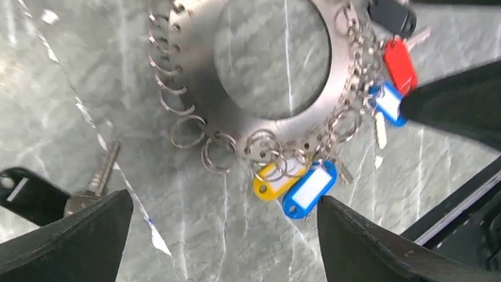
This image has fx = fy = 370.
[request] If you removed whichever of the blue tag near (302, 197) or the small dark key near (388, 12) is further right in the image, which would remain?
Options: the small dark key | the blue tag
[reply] the blue tag
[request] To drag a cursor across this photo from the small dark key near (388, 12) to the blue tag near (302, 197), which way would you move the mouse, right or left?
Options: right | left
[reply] left
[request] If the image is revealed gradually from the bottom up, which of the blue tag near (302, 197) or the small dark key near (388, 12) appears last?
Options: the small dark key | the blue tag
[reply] the small dark key
